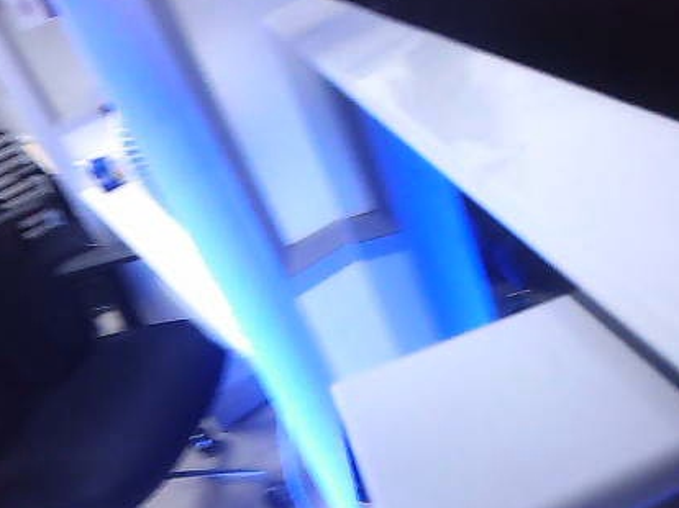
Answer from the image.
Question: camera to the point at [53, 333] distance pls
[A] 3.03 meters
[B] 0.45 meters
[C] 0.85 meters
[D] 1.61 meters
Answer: [D] 1.61 meters

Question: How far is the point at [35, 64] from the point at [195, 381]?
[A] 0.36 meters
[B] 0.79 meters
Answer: [B] 0.79 meters

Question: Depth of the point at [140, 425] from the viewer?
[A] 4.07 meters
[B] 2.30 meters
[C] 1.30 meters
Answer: [C] 1.30 meters

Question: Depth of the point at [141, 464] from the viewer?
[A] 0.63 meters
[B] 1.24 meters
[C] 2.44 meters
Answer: [B] 1.24 meters

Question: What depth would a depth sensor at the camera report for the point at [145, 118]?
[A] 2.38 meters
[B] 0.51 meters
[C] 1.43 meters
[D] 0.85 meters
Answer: [B] 0.51 meters

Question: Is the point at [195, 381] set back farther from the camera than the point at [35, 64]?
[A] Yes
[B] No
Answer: [B] No

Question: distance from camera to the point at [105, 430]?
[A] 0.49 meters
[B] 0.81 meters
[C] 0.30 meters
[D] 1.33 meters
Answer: [D] 1.33 meters

